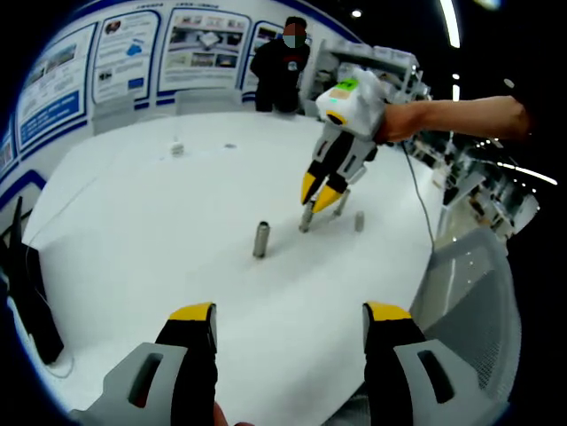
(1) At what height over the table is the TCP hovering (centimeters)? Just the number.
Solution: 9.1
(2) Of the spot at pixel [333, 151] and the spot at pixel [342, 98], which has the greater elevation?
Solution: spot at pixel [342, 98]
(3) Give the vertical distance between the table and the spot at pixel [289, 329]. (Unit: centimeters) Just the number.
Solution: 0.0
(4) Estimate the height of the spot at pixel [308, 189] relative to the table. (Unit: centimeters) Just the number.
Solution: 7.5
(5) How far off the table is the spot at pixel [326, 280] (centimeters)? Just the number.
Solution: 0.0
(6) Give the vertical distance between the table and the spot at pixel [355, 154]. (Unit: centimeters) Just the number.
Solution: 14.6
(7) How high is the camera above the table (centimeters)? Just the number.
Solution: 20.6
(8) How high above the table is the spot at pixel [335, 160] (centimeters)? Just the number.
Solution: 12.1
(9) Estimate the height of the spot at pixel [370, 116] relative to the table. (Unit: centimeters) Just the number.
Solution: 20.2
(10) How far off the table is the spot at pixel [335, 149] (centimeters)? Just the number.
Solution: 13.7
